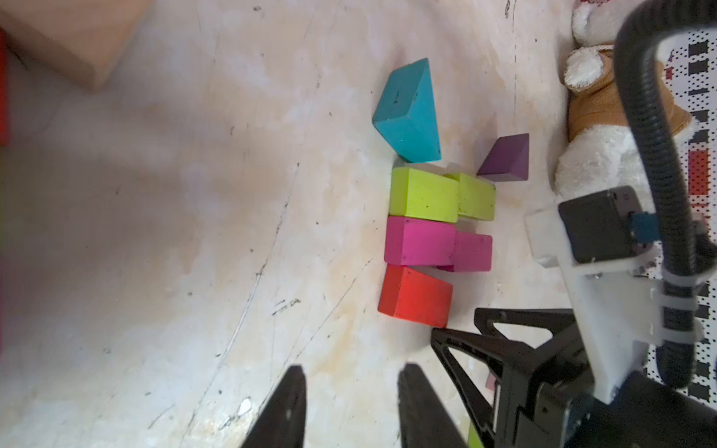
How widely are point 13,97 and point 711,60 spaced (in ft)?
2.71

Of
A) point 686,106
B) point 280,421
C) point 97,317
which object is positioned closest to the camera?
point 280,421

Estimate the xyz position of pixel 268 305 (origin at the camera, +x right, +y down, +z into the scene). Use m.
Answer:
(-0.043, 0.036, 0.157)

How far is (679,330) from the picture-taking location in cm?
14.9

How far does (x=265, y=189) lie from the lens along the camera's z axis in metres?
0.15

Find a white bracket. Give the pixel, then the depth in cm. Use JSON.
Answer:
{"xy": [602, 305], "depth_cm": 16.7}

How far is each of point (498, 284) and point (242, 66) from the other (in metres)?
0.29

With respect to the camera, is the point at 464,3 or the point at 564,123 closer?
the point at 464,3

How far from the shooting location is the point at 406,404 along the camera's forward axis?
3.45 inches

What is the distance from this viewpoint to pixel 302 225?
0.551ft

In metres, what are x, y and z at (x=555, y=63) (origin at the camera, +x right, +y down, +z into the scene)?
(0.260, -0.199, 0.421)

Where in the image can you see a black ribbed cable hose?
[648, 125]

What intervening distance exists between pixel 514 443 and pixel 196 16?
244mm

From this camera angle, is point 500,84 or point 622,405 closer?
point 622,405

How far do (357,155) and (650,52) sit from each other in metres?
0.13

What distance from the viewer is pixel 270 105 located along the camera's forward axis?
0.15 m

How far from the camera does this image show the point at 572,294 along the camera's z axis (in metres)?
0.17

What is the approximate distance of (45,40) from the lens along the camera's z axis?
0.08m

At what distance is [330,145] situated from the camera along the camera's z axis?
0.581 feet

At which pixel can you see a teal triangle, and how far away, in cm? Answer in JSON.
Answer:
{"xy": [408, 111], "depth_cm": 17.8}
